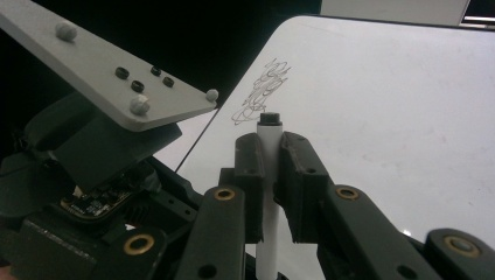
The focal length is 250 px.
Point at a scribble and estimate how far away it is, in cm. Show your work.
Location: (272, 78)
Opposite edges: (240, 123), (283, 62)
Apparent size = √((283 − 240)² + (123 − 62)²) = 75 px
Actual size ≈ 9.9 cm
Depth = focal length × actual size / apparent size = 250 × 9.9 / 75 = 33.0 cm
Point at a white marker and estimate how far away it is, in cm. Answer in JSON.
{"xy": [270, 131], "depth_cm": 10.9}
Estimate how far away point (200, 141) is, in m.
0.330
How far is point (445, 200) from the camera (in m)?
0.186
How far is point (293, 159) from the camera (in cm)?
8.6
